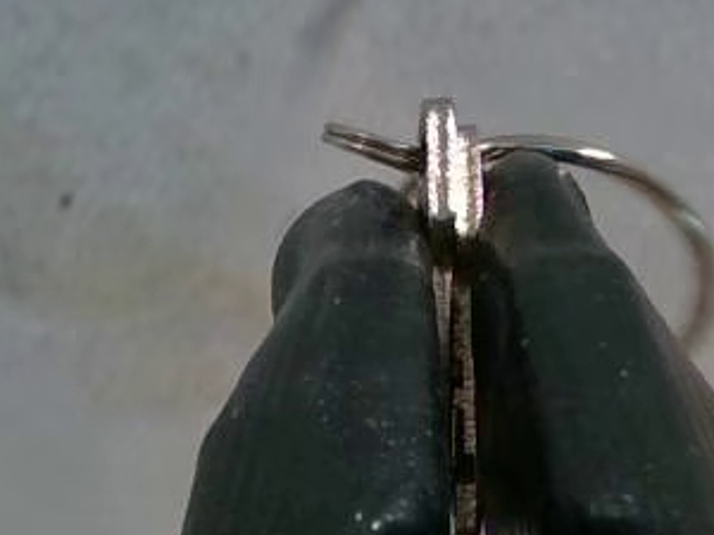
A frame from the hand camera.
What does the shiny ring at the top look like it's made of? It looks like it's made of silvery metal.
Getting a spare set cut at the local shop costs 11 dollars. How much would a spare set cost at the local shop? A spare set would cost 11 dollars.
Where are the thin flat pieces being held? Between the two dark gripper fingers
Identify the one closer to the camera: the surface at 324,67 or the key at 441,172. The key at 441,172
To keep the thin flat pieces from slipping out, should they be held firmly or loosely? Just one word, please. Firmly
